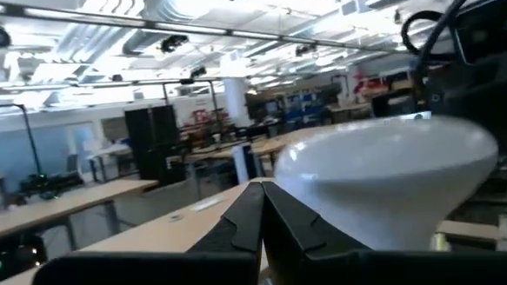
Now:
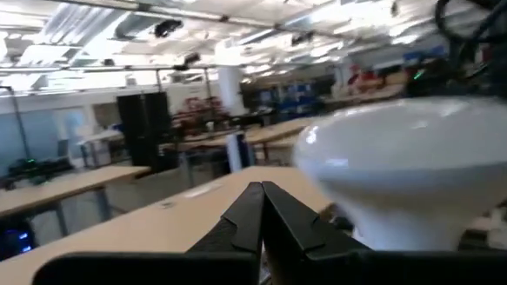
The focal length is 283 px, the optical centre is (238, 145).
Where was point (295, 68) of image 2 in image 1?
[300, 78]
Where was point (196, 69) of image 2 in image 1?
[202, 82]
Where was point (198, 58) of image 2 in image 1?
[204, 71]
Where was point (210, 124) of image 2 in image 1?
[217, 136]
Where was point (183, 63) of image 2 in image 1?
[189, 77]
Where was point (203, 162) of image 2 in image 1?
[211, 174]
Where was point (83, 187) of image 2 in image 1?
[93, 201]
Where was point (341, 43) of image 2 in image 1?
[345, 52]
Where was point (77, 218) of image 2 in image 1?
[87, 233]
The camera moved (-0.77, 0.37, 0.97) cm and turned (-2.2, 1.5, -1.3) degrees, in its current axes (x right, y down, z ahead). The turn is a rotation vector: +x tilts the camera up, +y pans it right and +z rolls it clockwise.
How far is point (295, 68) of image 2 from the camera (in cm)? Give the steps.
In image 1: (300, 78)
Lens distortion: small
With the camera's turn undone = (300, 78) rotated by (2.2, -1.5, 1.3) degrees = (294, 68)
Shift in x = 294 − 295 = -1 px, too small to triangulate
Depth ≈ 538.6 cm
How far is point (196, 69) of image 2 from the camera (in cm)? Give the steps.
In image 1: (202, 82)
Lens distortion: small
With the camera's turn undone = (202, 82) rotated by (2.2, -1.5, 1.3) degrees = (196, 69)
Shift in x = 196 − 196 = 0 px, too small to triangulate
Depth ≈ 534.0 cm
